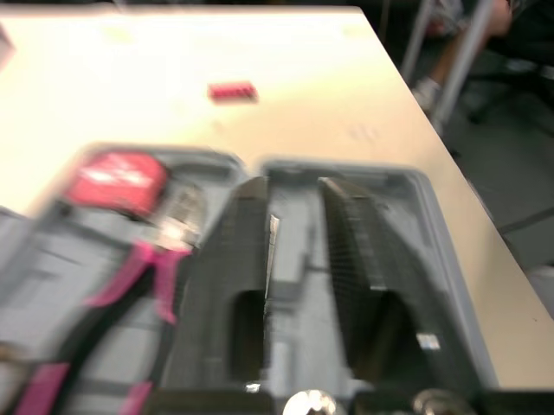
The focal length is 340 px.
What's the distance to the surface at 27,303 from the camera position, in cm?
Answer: 17.6 centimetres
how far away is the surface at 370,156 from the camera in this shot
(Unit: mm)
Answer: 273 millimetres
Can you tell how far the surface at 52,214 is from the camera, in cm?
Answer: 20.8 centimetres
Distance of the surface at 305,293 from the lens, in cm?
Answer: 18.4 centimetres
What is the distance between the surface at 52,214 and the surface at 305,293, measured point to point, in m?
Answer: 0.164 metres
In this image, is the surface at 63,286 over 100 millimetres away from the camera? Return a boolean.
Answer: true
